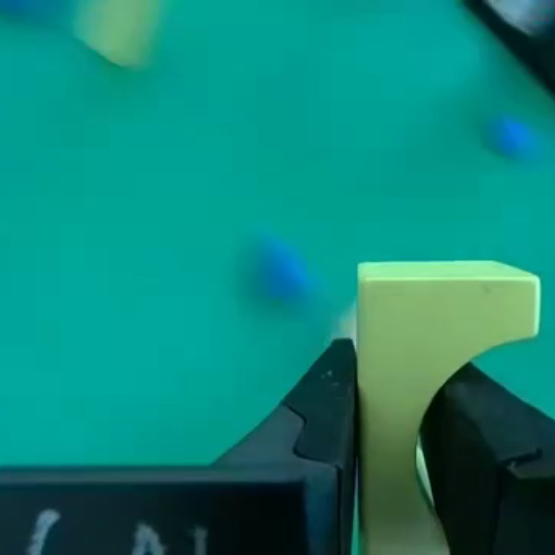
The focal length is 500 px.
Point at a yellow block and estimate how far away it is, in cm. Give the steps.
Location: (117, 22)
Edges: (76, 33), (154, 33)
Size in pixels = 154 - 76 = 78 px
Real size ≈ 4.2 cm
Depth = focal length · real size / size in pixels = 500 · 4.2 / 78 = 26.9 cm
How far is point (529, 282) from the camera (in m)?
0.079
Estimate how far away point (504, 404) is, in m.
0.074
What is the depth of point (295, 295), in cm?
26.1
